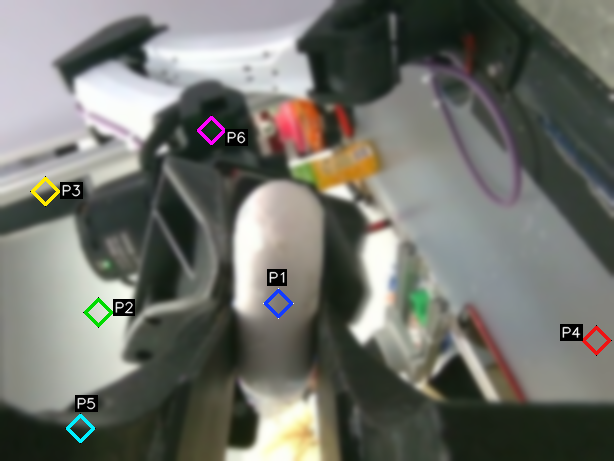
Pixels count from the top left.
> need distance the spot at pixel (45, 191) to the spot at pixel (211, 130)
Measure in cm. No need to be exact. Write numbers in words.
seventy-one centimetres
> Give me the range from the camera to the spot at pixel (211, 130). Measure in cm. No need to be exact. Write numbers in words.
thirty-two centimetres
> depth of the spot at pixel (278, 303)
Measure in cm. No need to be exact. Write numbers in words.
thirteen centimetres
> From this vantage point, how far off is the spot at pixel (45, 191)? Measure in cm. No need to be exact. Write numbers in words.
eighty-nine centimetres
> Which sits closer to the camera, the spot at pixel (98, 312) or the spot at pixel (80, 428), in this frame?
the spot at pixel (80, 428)
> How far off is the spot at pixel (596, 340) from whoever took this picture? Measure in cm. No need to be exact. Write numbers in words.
forty-three centimetres
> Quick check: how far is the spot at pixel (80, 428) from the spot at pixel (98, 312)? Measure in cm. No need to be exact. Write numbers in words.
three hundred twenty-one centimetres
